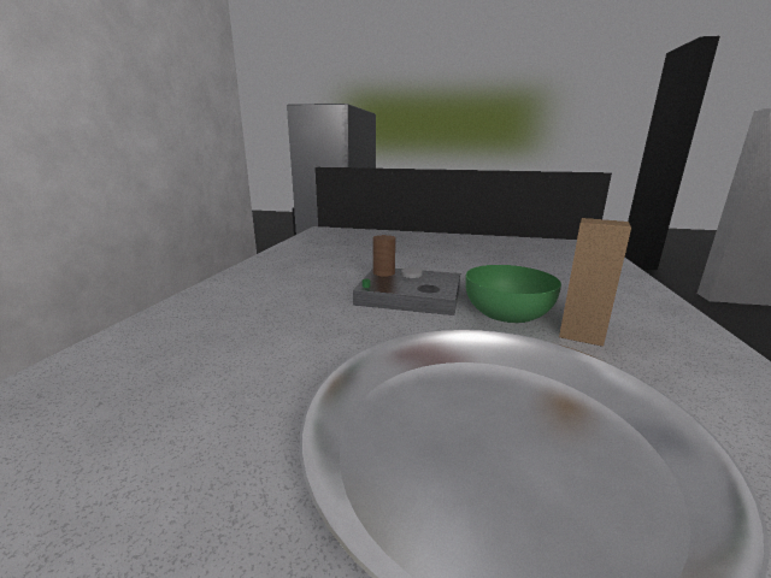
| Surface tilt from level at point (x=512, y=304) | 82 degrees |
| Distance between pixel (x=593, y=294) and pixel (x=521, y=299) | 7 cm |
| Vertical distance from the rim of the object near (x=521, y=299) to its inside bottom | 4 cm |
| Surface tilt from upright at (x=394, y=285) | 90 degrees |
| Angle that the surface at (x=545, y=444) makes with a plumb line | 90 degrees |
